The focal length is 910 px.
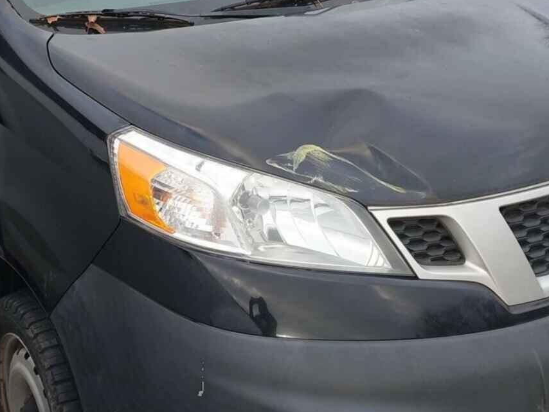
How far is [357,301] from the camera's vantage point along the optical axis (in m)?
1.77

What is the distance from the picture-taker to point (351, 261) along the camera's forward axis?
1811 millimetres

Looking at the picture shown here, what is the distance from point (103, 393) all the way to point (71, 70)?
0.72 metres

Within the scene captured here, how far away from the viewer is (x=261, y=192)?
183cm

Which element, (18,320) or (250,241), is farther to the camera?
(18,320)

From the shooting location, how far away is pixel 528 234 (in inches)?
76.0

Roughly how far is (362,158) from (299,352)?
1.36 feet

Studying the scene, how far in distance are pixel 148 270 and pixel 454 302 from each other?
60cm

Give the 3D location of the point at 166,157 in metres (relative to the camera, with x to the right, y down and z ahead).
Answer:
(-0.22, -0.10, 1.85)

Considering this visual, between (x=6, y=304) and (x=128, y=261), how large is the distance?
1.92ft

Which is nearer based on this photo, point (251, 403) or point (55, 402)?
point (251, 403)

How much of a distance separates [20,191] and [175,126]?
492 millimetres

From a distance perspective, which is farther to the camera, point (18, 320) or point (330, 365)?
point (18, 320)

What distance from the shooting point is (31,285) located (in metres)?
2.16

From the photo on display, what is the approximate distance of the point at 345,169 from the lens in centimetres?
185

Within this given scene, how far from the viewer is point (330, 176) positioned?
1842mm

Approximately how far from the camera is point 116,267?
1.88 meters

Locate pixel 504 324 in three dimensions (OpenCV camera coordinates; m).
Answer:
(0.44, 0.23, 1.85)

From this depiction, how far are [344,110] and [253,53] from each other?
12.3 inches

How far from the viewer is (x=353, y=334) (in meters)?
1.76

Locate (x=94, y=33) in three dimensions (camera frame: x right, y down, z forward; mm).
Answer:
(-447, -427, 2204)
